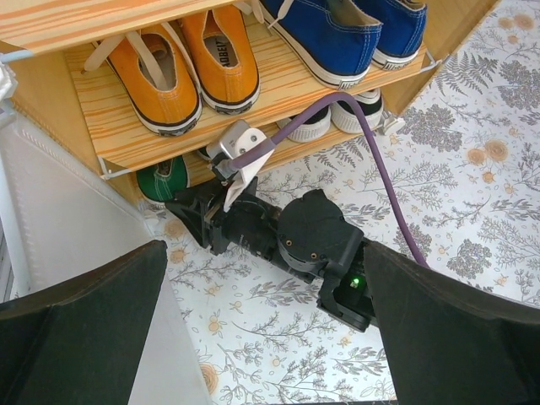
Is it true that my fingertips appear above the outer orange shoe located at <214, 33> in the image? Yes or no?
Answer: No.
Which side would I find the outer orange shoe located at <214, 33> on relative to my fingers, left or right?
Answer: Confirmed: left.
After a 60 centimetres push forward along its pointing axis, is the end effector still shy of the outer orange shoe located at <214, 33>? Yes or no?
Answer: no
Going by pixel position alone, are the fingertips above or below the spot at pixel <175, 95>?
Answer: The fingertips appear below the spot at pixel <175, 95> in the 2D image.
